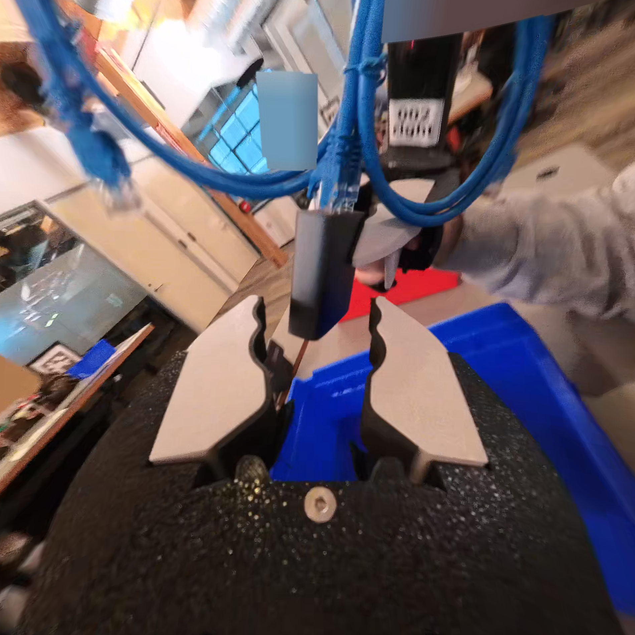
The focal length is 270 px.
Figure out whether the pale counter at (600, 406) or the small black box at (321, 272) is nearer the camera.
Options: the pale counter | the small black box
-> the small black box
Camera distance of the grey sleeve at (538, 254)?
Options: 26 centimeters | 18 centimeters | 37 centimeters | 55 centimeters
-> 26 centimeters
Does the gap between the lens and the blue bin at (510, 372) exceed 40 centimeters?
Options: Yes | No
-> No
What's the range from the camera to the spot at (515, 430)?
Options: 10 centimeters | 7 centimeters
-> 7 centimeters
